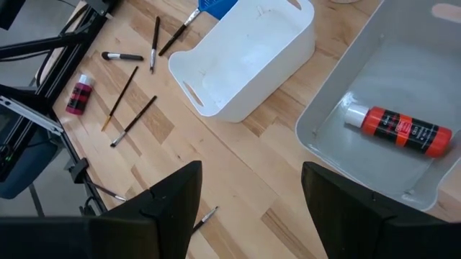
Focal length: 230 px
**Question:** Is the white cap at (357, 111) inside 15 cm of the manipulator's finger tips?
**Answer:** No

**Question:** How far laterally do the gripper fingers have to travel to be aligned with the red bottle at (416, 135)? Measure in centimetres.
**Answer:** Right: 18.6 cm

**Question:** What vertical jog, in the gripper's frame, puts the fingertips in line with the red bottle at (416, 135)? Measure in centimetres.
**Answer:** Down: 3.5 cm

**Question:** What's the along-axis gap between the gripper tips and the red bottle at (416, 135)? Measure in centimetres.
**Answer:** Around 13.3 cm

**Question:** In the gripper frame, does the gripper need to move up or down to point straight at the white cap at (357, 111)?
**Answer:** Down

